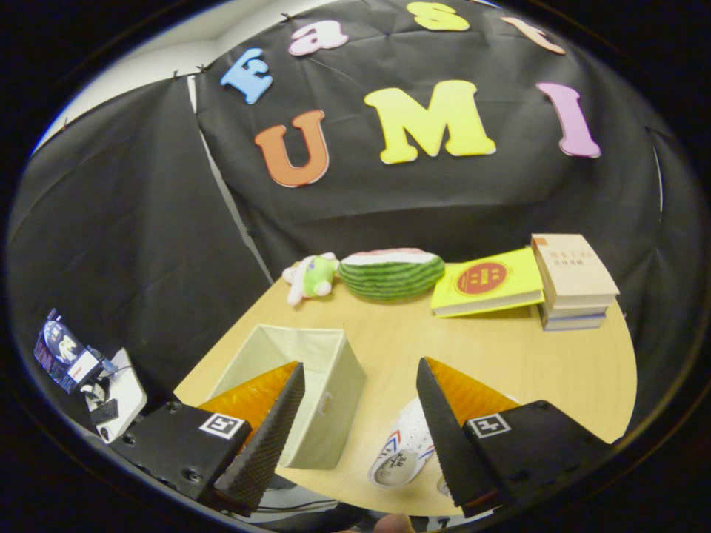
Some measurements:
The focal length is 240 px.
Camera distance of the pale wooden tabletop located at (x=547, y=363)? 33.7 cm.
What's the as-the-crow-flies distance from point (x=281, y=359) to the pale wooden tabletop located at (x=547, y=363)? 56.9 cm.
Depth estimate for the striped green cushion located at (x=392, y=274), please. 59.1 cm.
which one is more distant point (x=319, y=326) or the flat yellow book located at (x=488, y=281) Point (x=319, y=326).
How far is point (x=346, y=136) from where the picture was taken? 72.8 cm.
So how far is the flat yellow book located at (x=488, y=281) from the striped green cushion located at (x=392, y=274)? 23.5 cm.
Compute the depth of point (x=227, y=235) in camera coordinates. 110.0 cm.
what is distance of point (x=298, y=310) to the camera 73.9 cm.
